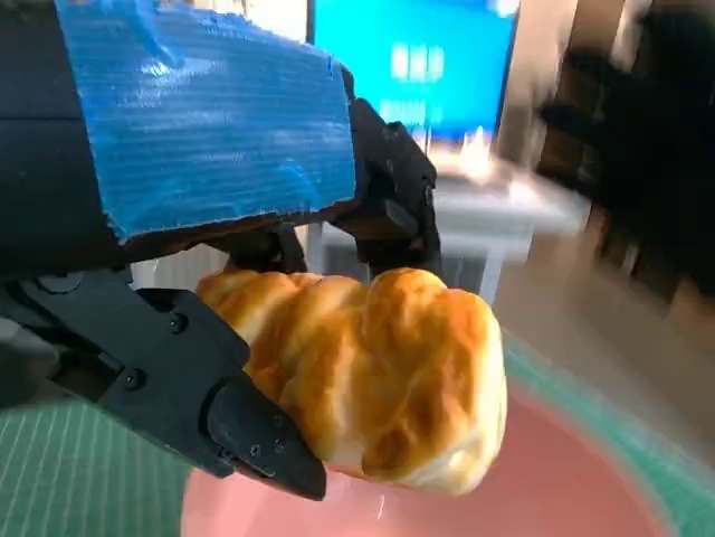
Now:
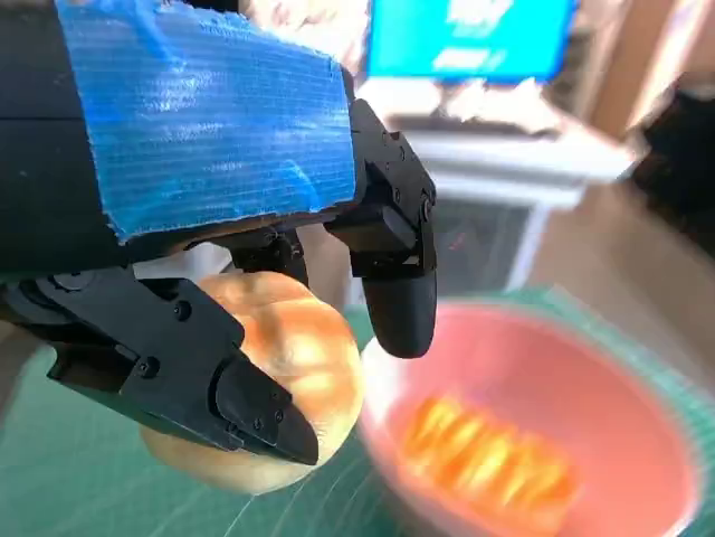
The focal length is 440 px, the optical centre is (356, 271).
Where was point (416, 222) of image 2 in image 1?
on the gripper
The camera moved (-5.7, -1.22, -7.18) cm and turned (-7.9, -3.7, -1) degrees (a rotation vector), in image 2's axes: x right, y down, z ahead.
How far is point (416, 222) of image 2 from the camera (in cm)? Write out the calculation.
Same point in image 1: it moves with the camera, so can't triangulate
Estimated depth ≈ 13.1 cm
